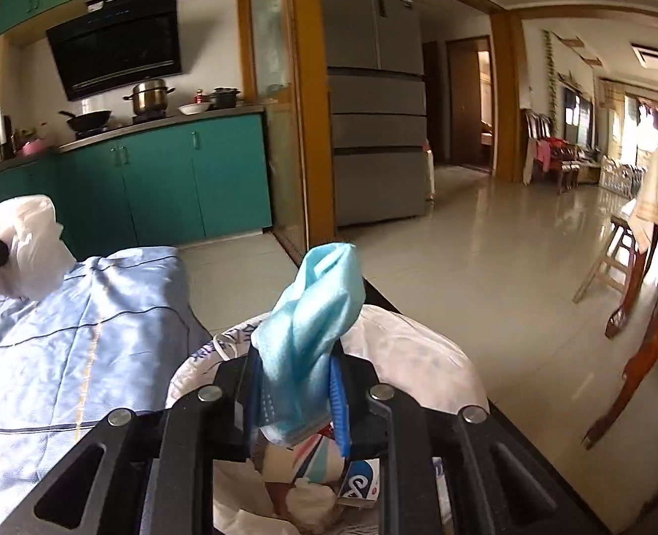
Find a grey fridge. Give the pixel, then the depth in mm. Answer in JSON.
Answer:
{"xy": [376, 134], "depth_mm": 1738}

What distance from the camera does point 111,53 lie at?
123.7 cm

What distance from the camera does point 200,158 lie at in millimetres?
1549

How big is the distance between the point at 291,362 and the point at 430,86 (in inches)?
208.30

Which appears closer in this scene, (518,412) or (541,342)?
(518,412)

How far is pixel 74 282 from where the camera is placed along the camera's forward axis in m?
0.387

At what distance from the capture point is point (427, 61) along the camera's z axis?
3.971 meters

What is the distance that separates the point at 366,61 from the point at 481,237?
1.309 m

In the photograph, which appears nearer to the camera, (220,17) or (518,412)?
(518,412)

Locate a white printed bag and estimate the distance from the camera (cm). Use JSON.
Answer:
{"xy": [425, 348], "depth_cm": 31.4}

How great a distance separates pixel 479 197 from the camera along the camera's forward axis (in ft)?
8.929

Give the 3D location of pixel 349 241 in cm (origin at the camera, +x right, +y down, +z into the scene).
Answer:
(12.3, -15.1, 179.8)

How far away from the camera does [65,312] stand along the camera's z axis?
0.313 meters

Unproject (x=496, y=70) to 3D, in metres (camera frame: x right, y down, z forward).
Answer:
(2.362, -2.603, 3.073)

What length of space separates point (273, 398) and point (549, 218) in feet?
9.718

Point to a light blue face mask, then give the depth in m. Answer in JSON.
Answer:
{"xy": [311, 318], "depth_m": 0.105}

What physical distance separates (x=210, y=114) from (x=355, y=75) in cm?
87.3

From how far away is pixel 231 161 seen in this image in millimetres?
1637

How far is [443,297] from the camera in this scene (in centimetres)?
126.6

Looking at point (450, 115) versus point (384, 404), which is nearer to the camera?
point (384, 404)
